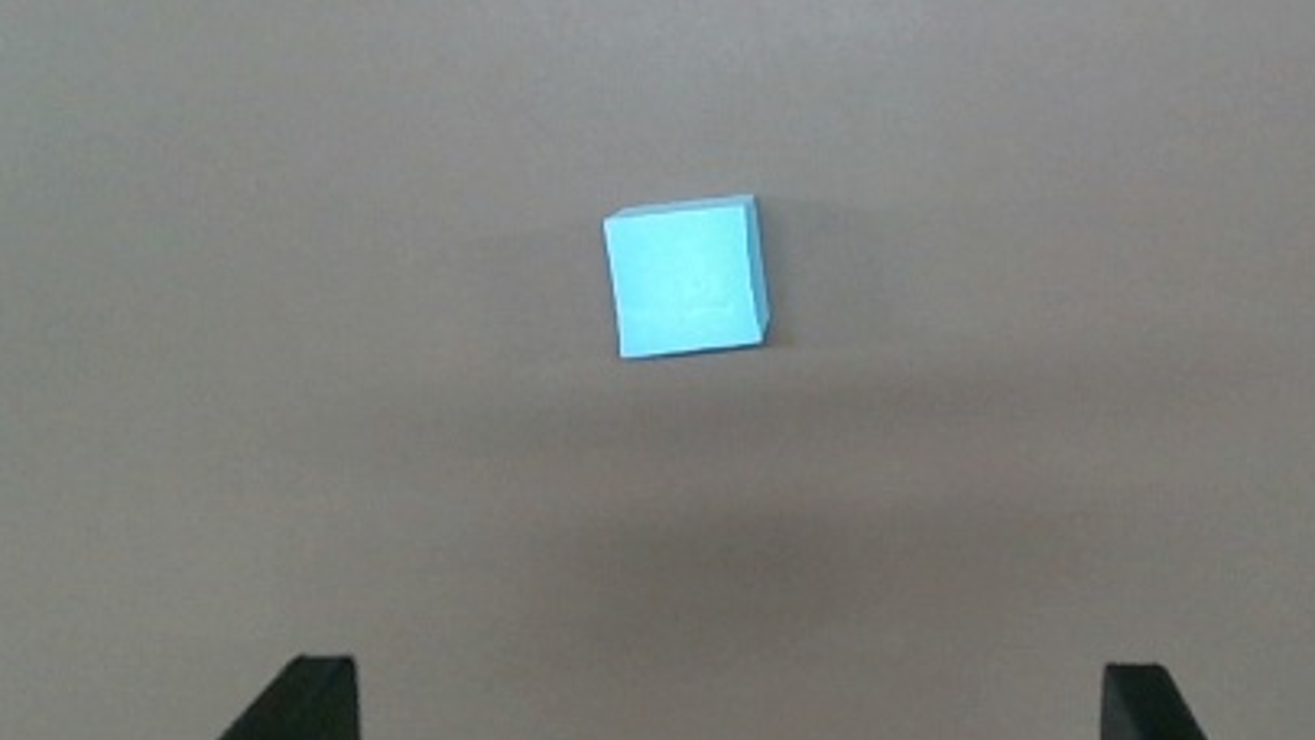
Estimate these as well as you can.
Does the blue block have a width larger than 100 mm? True or false? false
